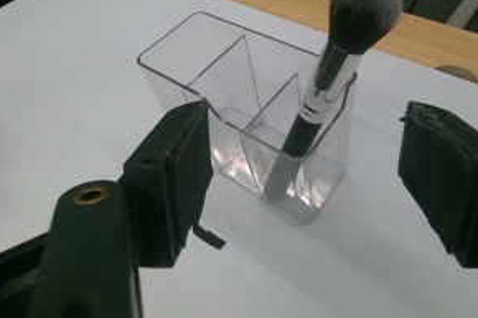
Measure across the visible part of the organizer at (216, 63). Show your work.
Real size ~ 15.1 cm
Opposite edges: (146, 50), (346, 157)
Apparent size = sqrt((346 - 146)**2 + (157 - 50)**2) = 227 px
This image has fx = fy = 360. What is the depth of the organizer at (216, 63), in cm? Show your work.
Distance from the camera = focal length * real size / apparent size = 360 * 15.1 / 227 = 23.9 cm
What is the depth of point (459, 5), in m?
1.44
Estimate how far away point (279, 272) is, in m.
0.23
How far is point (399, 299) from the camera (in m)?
0.22
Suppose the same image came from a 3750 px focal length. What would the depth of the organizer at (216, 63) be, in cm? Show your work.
Distance from the camera = focal length * real size / apparent size = 3750 * 15.1 / 227 = 249.4 cm
